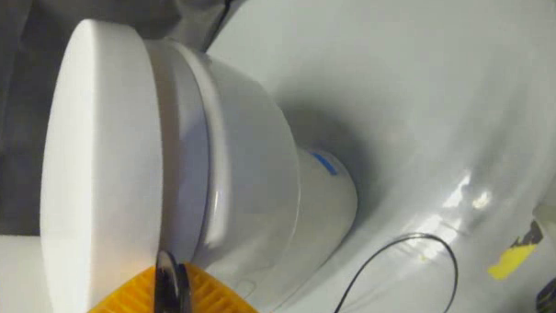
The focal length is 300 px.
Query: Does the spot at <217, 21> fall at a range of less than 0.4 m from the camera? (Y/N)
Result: N.
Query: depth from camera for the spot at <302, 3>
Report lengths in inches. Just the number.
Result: 27.3
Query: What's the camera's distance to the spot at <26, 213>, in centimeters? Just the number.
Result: 81.5
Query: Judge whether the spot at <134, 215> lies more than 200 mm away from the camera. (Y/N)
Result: N.
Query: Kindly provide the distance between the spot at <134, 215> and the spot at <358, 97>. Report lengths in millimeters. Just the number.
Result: 516
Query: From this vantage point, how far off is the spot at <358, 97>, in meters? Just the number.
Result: 0.555
